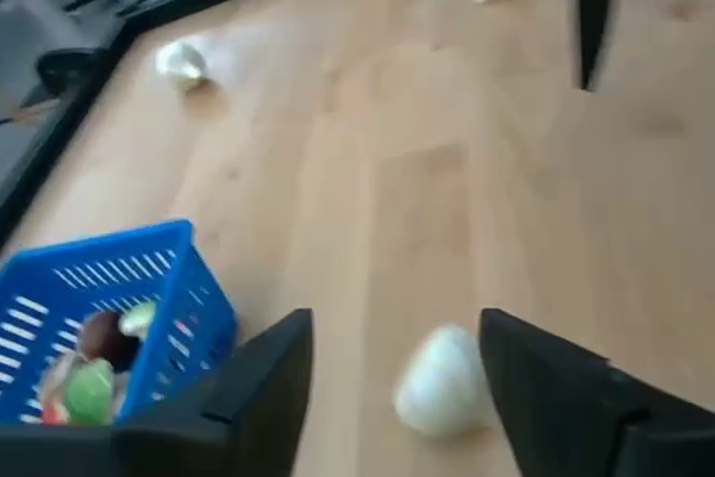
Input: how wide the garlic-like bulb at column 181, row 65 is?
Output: The garlic-like bulb at column 181, row 65 measures 3.9 centimetres across.
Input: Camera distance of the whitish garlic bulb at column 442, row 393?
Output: The whitish garlic bulb at column 442, row 393 has a depth from the camera of 14.1 centimetres.
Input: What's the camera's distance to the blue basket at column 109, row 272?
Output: Looking through the camera, the blue basket at column 109, row 272 is about 21.3 centimetres away.
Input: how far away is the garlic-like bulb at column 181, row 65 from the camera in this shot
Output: The image puts the garlic-like bulb at column 181, row 65 at a depth of 35.9 centimetres.
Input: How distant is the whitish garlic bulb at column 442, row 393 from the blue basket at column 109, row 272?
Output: The distance from the blue basket at column 109, row 272 to the whitish garlic bulb at column 442, row 393 is 16.5 centimetres.
